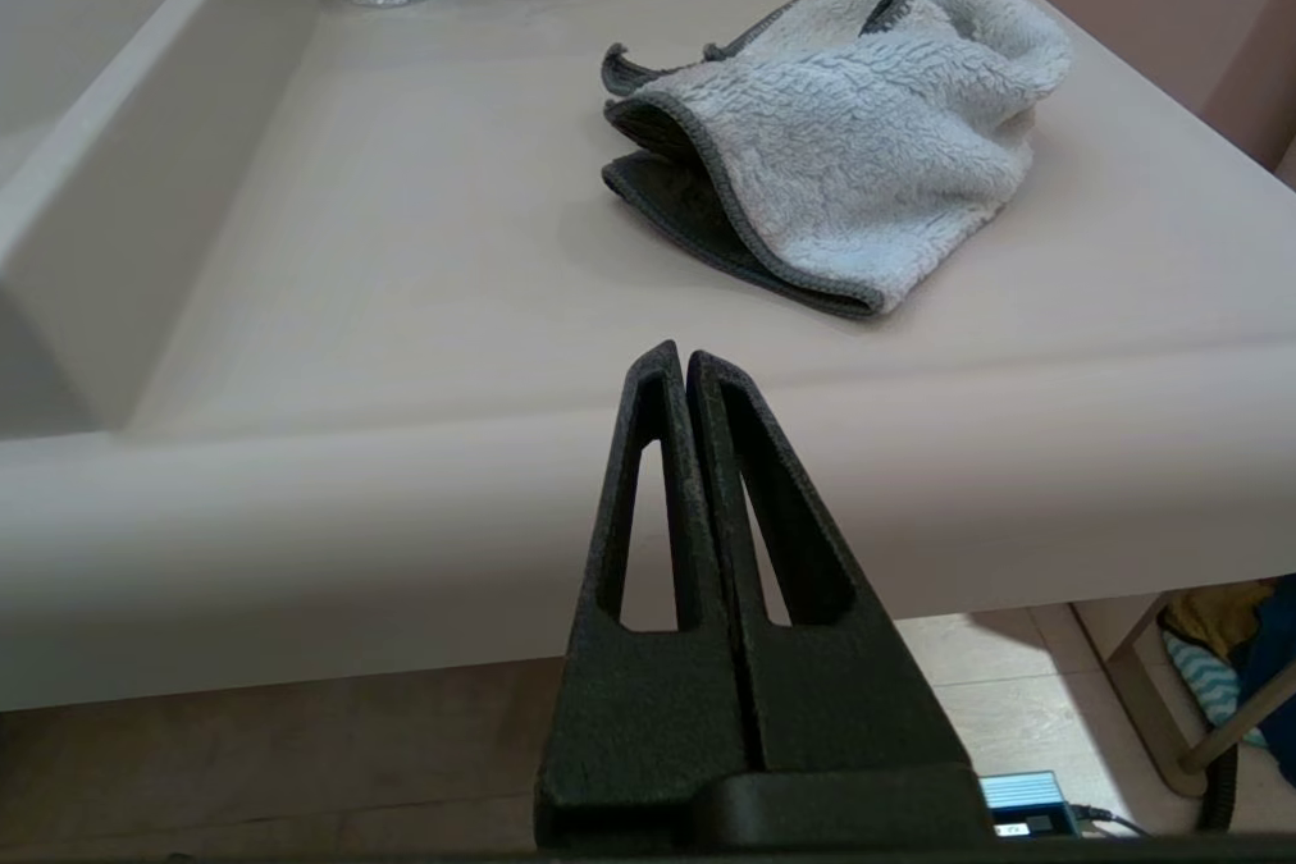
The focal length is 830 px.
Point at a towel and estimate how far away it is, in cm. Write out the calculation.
Position in the image: (848, 155)
Edge pixels: (639, 210), (1046, 95)
Size in pixels = sqrt((1046 - 639)**2 + (210 - 95)**2) = 423 px
Physical size ~ 13.4 cm
Distance from the camera = focal length * physical size / size in pixels = 830 * 13.4 / 423 = 26.3 cm
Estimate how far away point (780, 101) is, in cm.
23.9
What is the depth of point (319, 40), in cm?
41.3
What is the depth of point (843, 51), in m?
0.249
